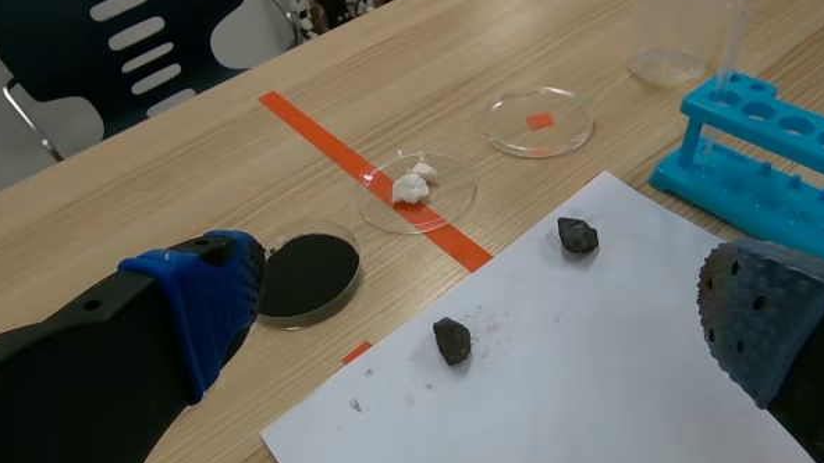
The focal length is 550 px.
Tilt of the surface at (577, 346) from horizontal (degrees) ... 0
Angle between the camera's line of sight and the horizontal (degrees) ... 45
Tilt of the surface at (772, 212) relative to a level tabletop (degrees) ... 3
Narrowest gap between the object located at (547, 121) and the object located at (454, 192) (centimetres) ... 3.5
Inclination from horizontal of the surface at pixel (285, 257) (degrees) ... 5
